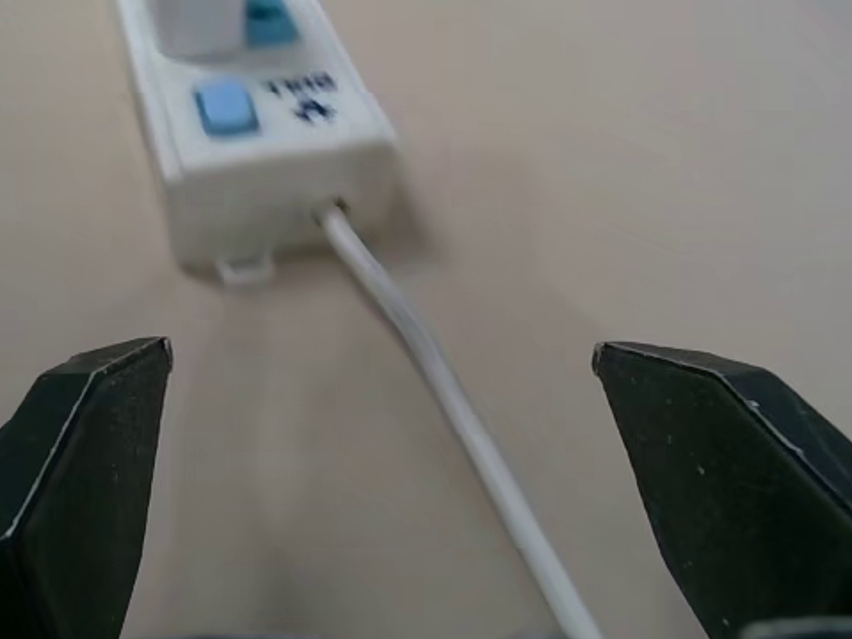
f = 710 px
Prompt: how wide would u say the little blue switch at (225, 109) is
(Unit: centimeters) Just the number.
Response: 1.4

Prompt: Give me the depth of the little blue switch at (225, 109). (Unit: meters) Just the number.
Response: 0.172

